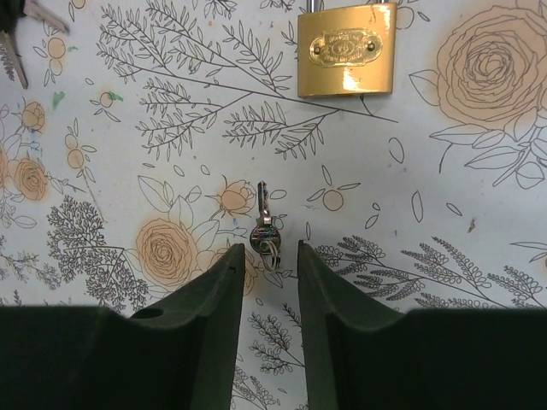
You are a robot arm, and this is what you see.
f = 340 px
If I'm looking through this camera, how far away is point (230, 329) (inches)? 3.8 inches.
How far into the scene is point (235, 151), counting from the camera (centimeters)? 16.0 centimeters.
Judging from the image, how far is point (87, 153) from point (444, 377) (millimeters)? 207 millimeters.
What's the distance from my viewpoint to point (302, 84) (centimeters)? 13.4 centimeters.
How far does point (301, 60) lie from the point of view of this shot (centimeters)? 13.3 centimeters.
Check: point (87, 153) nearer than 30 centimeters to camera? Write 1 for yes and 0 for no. 1
